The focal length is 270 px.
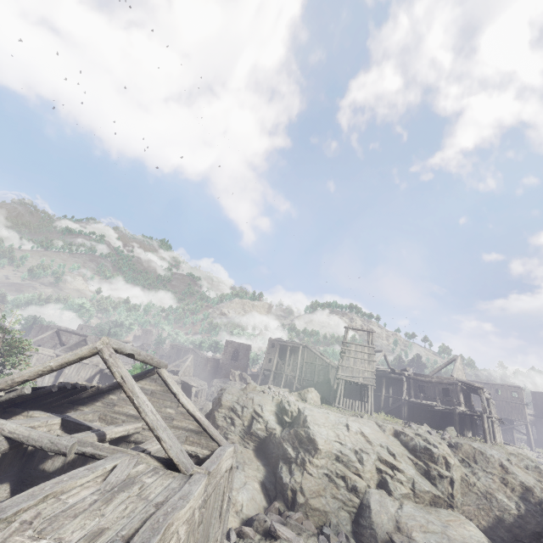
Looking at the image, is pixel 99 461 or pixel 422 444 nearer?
pixel 99 461

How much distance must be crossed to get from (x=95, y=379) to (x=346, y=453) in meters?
30.1

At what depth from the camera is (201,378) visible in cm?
6109

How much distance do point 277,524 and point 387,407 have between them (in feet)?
77.4

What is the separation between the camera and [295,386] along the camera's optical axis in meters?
45.9

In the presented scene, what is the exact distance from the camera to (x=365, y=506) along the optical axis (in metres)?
16.0

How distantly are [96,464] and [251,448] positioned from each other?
16135mm

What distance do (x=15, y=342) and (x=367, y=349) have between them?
29196 millimetres

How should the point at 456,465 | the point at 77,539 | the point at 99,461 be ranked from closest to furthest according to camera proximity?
the point at 77,539 < the point at 99,461 < the point at 456,465

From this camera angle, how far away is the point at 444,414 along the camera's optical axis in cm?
2897

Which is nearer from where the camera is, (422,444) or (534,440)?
(422,444)

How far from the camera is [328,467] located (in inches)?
686

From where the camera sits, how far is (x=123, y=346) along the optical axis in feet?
35.2

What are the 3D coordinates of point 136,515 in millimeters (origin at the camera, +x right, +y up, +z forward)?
(-2747, -4952, 5512)

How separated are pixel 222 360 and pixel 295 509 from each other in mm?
47805

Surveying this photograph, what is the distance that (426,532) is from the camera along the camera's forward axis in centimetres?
1449

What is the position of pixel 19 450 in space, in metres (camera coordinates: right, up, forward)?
(-11.10, -7.92, 11.98)

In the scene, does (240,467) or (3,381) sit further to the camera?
(240,467)

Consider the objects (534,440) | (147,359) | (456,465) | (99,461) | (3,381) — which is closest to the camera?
(99,461)

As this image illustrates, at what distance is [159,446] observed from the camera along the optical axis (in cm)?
984

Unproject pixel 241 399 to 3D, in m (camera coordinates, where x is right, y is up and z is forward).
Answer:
(-2.55, -10.82, 23.02)

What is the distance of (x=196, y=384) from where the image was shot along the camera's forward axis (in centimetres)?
3544

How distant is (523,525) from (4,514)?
26663mm
